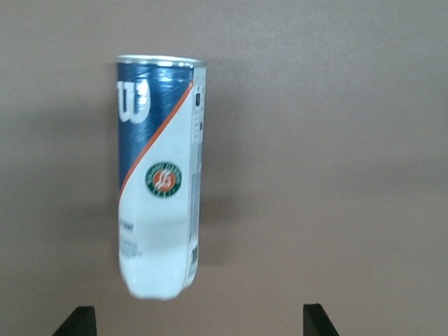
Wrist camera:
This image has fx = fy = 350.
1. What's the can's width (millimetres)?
69 millimeters
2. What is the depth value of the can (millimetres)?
273 millimeters
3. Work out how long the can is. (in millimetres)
211 millimeters
